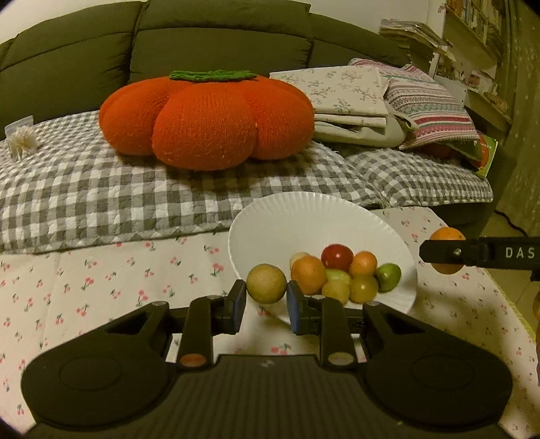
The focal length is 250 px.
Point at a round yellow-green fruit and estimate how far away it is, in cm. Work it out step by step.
Location: (266, 283)
Opposite edges: (266, 263), (266, 304)
Size in pixels = 304 - 263 = 41 px
Real size ≈ 2.6 cm
Distance = focal length × real size / size in pixels = 250 × 2.6 / 41 = 15.9 cm
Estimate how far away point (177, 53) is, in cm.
61.0
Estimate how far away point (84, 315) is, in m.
0.195
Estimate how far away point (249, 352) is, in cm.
20.2
